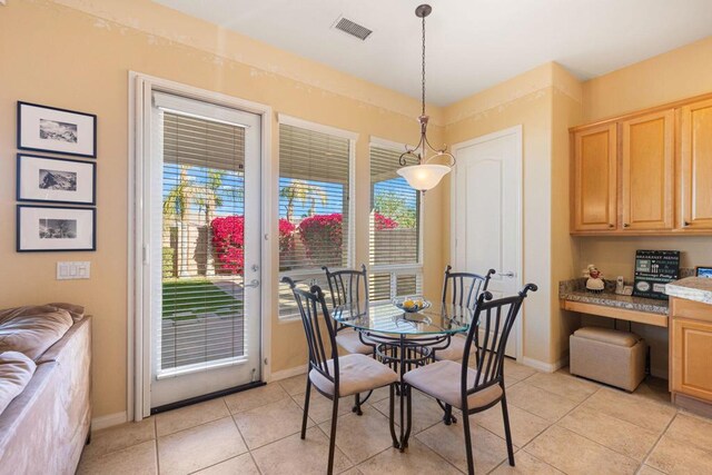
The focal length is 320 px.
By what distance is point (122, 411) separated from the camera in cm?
225

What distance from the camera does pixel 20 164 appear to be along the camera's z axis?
6.29 ft

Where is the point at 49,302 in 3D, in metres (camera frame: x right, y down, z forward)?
(-1.93, 0.41, 2.01)

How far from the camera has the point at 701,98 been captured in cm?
261

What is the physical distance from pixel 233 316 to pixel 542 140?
338cm

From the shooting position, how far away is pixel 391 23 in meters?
2.57

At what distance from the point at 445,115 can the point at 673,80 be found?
216 cm

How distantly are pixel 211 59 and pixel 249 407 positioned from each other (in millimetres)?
2784

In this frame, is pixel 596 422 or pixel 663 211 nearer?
pixel 596 422

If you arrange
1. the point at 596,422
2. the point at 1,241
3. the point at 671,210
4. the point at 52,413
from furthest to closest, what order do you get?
the point at 671,210 > the point at 596,422 > the point at 1,241 > the point at 52,413

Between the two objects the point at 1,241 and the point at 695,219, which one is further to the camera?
the point at 695,219

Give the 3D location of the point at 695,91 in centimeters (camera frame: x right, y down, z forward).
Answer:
(299, -128, 281)

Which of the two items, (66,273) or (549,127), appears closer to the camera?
(66,273)

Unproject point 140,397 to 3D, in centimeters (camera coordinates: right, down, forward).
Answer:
(-154, 115, 229)

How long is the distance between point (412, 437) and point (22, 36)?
11.5 ft

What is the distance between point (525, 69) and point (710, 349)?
2.83 meters

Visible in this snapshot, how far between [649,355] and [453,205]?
2429 millimetres

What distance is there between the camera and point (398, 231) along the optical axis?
3.83 metres

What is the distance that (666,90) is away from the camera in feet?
9.73

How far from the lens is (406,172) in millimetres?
2289

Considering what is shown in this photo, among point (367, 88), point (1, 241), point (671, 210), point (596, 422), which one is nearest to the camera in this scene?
point (1, 241)

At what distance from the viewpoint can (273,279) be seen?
113 inches

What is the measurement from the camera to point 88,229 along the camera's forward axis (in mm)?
2111
